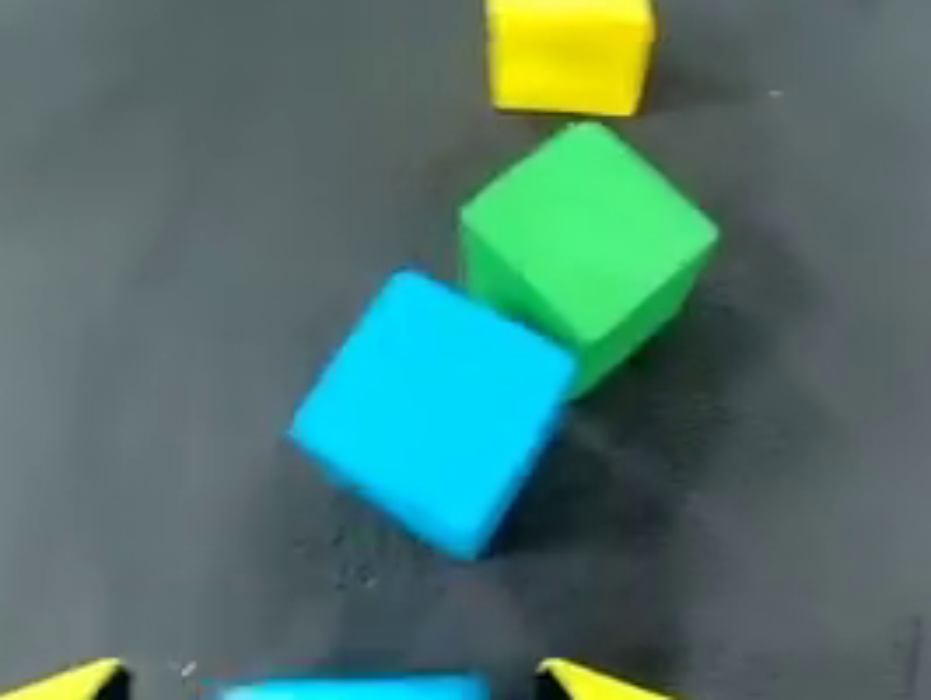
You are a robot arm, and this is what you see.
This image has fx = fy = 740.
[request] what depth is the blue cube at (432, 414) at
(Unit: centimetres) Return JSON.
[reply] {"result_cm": 10.1}
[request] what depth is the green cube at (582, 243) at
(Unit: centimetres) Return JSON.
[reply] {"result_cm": 10.6}
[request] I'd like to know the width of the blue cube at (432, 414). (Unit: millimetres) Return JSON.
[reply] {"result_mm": 31}
